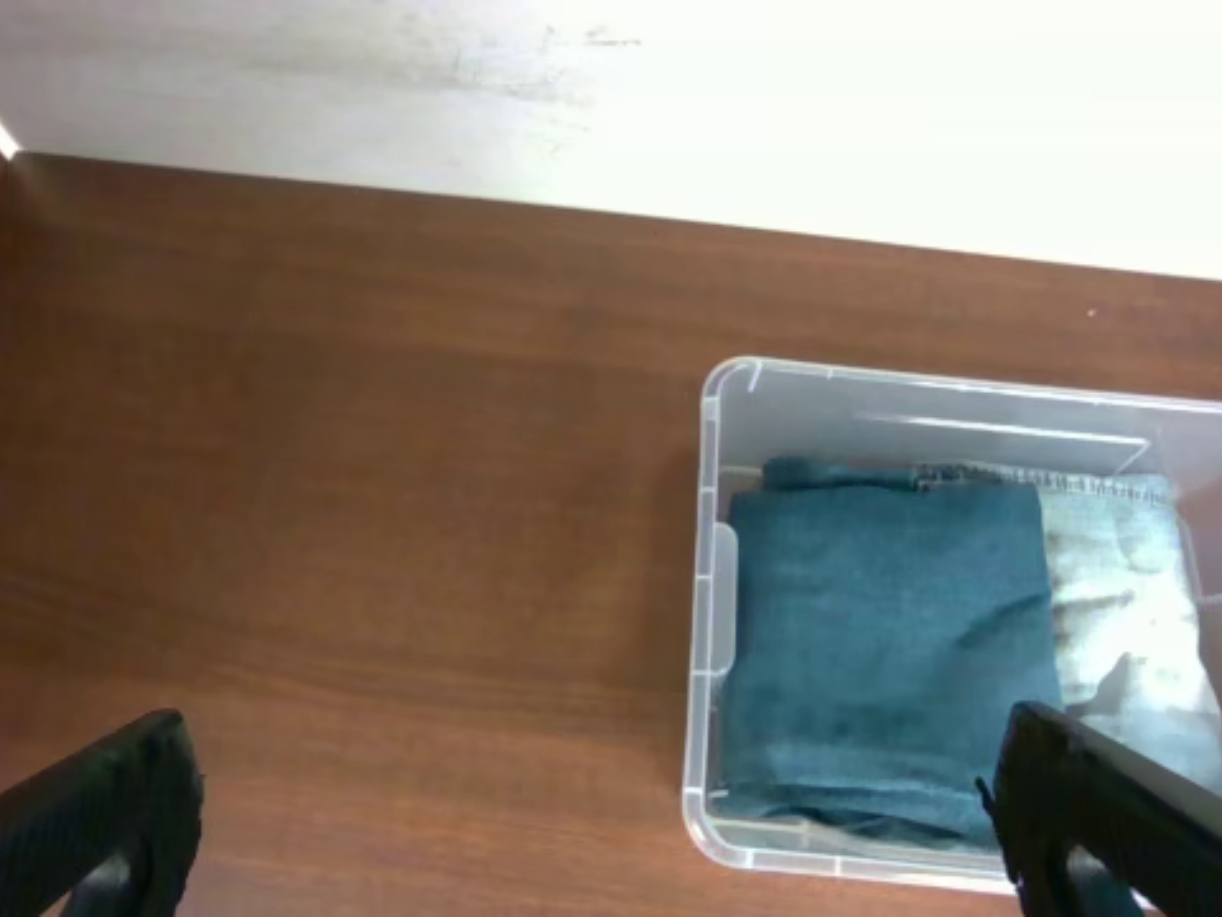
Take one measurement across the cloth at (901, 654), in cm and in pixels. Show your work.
Actual size ≈ 18.1 cm
Edges: (737, 646), (1052, 663)
Size in pixels = √((1052 − 737)² + (663 − 646)²) = 315 px
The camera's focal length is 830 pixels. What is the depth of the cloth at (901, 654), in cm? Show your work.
Distance from the camera = focal length × actual size / size in pixels = 830 × 18.1 / 315 = 47.7 cm
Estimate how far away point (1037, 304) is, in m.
0.678
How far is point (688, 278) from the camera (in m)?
0.680
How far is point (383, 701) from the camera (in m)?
0.543
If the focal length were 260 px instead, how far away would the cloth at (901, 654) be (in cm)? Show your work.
Distance from the camera = focal length × actual size / size in pixels = 260 × 18.1 / 315 = 14.9 cm
